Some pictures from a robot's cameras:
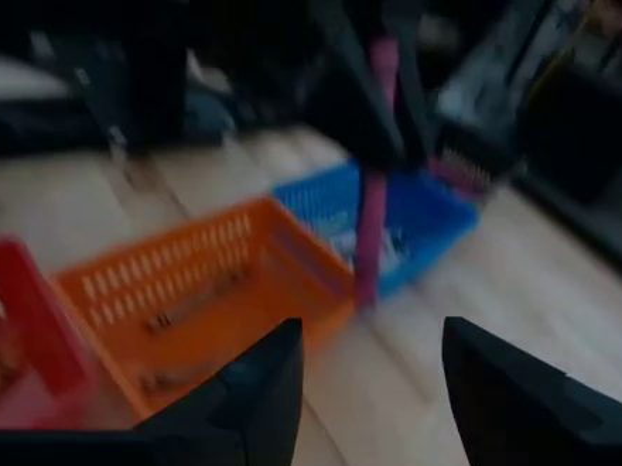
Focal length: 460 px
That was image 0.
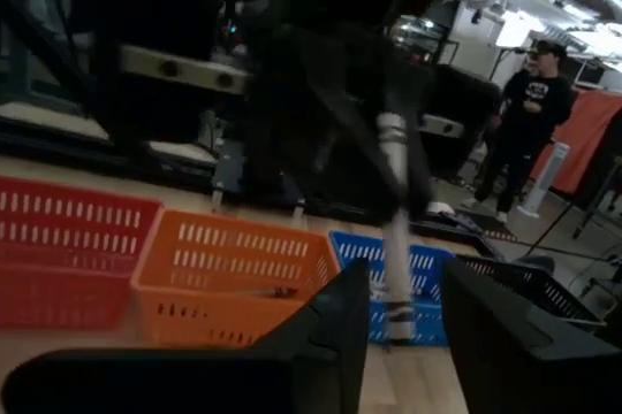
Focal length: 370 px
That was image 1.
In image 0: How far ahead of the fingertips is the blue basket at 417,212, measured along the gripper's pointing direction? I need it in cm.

Around 31.3 cm

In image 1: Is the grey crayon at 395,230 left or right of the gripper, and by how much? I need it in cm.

0.1 cm left

